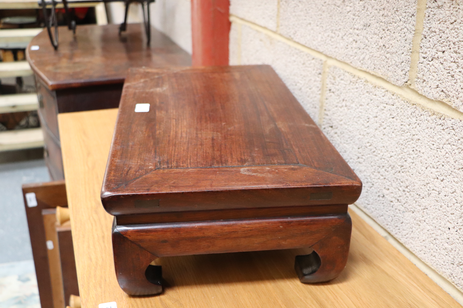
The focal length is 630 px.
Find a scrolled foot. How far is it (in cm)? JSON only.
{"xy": [135, 268], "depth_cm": 87.3}
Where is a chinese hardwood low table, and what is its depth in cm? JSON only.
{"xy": [221, 174], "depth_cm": 87.0}
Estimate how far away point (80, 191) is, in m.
1.125
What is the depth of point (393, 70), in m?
0.961
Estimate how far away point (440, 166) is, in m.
0.903
